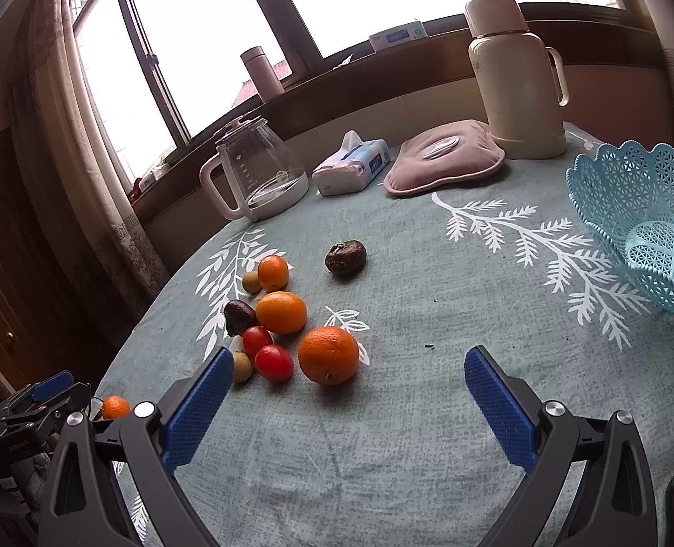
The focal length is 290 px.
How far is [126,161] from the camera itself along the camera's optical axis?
105.1 cm

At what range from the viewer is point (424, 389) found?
0.150 meters

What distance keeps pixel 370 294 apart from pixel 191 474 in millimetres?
210

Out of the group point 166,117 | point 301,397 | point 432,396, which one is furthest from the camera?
point 166,117

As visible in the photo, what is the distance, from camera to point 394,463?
11.9 centimetres

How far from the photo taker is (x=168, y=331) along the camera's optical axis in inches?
13.52

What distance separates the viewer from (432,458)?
11.5 cm

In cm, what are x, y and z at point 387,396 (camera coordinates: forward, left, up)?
(15.8, -2.9, -7.3)

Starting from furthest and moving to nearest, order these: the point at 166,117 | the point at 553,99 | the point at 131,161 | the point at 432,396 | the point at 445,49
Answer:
the point at 131,161 → the point at 166,117 → the point at 445,49 → the point at 553,99 → the point at 432,396

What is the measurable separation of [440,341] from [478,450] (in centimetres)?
7.9

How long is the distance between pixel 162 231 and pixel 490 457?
1.161m

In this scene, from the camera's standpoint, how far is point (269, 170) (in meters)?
0.525

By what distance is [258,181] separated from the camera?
541 millimetres

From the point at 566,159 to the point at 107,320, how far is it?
1837 millimetres

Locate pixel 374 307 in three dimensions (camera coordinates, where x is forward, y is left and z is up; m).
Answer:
(0.224, -0.029, -0.027)

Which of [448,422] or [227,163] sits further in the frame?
[227,163]

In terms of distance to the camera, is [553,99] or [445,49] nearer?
[553,99]

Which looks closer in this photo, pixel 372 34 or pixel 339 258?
pixel 339 258

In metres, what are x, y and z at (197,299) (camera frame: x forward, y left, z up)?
(0.377, 0.201, -0.038)

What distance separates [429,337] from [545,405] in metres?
0.118

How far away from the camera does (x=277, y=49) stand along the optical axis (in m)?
0.648

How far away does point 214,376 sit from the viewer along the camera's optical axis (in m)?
0.094

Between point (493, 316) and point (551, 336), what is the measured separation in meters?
0.043
